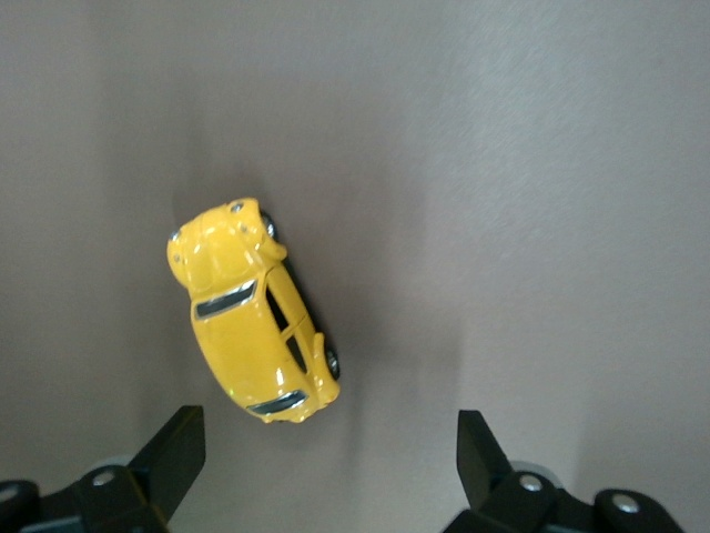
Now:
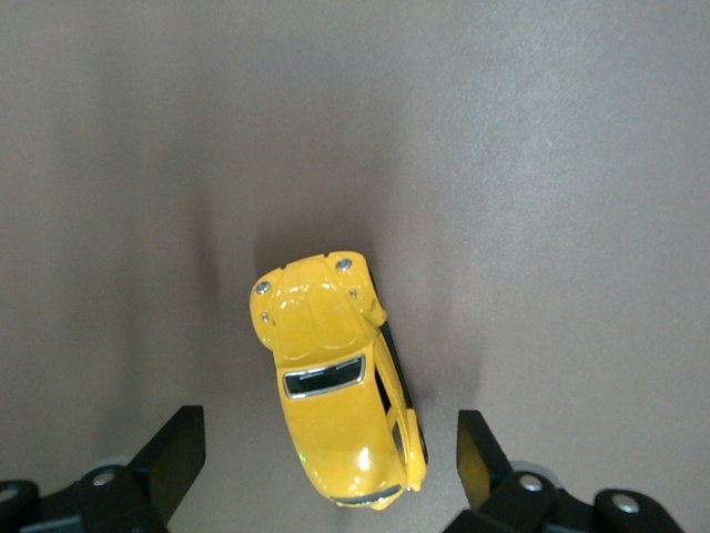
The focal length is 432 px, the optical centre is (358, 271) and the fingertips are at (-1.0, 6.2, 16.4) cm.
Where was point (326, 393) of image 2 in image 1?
[225, 312]
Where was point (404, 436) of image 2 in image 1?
[303, 349]
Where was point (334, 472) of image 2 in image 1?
[240, 379]
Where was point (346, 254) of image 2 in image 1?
[242, 200]
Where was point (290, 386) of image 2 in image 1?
[199, 312]
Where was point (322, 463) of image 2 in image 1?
[229, 372]
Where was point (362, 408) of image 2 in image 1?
[255, 321]
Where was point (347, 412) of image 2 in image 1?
[243, 326]
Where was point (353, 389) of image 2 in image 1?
[246, 306]
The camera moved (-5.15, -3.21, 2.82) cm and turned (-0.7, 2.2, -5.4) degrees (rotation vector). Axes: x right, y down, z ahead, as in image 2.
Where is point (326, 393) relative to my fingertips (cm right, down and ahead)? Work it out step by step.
Same point in image 1: (225, 312)
Lens distortion: small
Corrected for the turn = (225, 312) rotated by (0.7, -2.2, 5.4) degrees = (204, 294)
Parallax in x = 204 - 326 = -122 px
Pixels from centre = 204 - 358 = -154 px
Depth = (focal length * move right - pixels from centre * move ahead) / parallax = (432 * (-5.15) - (-154) * 2.82) / (-122) = (-2224.8 - (-434.28)) / (-122) = -1790.52 / (-122) = 14.7 cm
Right of the camera = (x - centre x) * depth / focal length = (326 - 358) * 14.7 / 432 = -1.1 cm
Down from the camera = (y - centre y) * depth / focal length = (393 - 271) * 14.7 / 432 = 4.2 cm
From the fingertips = (right, down, depth) - fingertips = (-1.1, 4.2, 14.7) - (-1.0, 6.2, 16.4) = (-0.1, -2.0, -1.7) cm
If I closed now, would that point be between the fingertips? no
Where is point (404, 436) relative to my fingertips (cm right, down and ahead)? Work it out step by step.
Same point in image 1: (303, 349)
Lens distortion: small
Corrected for the turn = (303, 349) rotated by (0.7, -2.2, 5.4) degrees = (279, 338)
Parallax in x = 279 - 404 = -125 px
Pixels from centre = 279 - 358 = -79 px
Depth = (focal length * move right - pixels from centre * move ahead) / parallax = (432 * (-5.15) - (-79) * 2.82) / (-125) = (-2224.8 - (-222.78)) / (-125) = -2002.02 / (-125) = 16.0 cm
Right of the camera = (x - centre x) * depth / focal length = (404 - 358) * 16.0 / 432 = 1.7 cm
Down from the camera = (y - centre y) * depth / focal length = (436 - 271) * 16.0 / 432 = 6.1 cm
From the fingertips = (right, down, depth) - fingertips = (1.7, 6.1, 16.0) - (-1.0, 6.2, 16.4) = (2.7, -0.1, -0.4) cm
If I closed now, would that point be between the fingertips? maybe
